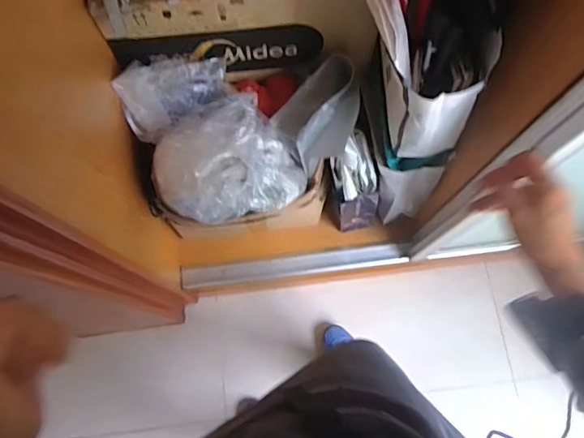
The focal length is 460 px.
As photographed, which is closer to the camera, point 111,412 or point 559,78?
point 559,78

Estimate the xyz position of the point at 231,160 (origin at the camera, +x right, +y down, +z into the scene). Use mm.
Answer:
(-112, -109, 848)

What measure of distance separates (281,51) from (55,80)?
0.44 meters

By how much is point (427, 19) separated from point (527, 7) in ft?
0.50

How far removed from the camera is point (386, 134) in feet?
2.97

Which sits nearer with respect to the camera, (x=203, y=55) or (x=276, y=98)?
(x=203, y=55)

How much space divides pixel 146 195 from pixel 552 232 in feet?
2.49

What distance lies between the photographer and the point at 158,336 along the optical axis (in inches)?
51.12

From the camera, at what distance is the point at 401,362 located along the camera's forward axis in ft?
4.48

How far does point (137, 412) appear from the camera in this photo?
126.7 cm

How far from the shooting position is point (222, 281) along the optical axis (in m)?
1.26

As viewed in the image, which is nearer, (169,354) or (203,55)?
(203,55)

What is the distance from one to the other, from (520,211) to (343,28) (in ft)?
2.09

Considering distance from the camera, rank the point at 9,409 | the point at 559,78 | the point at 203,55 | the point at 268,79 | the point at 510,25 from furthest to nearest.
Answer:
the point at 268,79, the point at 203,55, the point at 510,25, the point at 559,78, the point at 9,409

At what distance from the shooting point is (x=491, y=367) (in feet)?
4.27

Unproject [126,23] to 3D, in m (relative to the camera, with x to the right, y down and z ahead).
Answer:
(-0.273, -0.321, 0.753)

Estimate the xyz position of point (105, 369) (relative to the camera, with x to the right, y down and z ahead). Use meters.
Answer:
(-0.513, 0.413, 1.256)

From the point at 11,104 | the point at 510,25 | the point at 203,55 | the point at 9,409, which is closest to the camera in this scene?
the point at 9,409

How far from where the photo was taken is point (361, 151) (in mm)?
969

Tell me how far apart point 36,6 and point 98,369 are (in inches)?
39.08

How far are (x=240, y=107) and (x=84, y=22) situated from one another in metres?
0.29

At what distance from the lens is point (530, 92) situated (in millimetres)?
688

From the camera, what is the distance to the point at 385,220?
1.22 m
